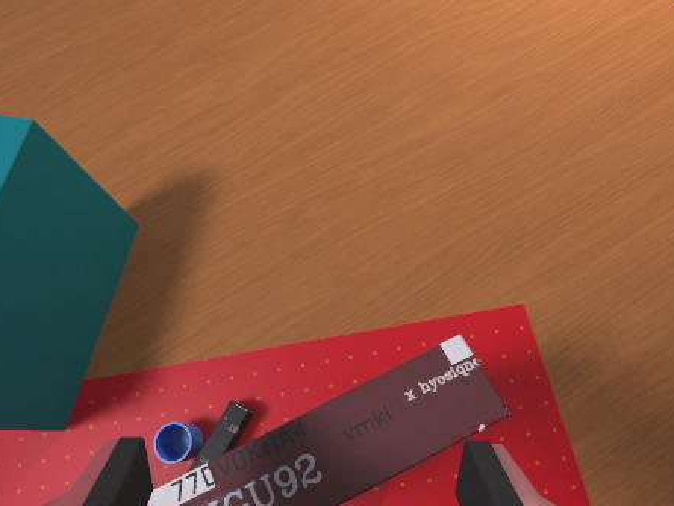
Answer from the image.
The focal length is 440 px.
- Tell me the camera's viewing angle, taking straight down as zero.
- about 23°
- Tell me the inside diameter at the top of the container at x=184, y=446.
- about 1.1 inches
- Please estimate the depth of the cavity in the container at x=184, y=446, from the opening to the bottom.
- about 1.2 inches
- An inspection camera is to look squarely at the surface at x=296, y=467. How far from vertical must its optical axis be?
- about 0°
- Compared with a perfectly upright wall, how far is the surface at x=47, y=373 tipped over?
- about 0°
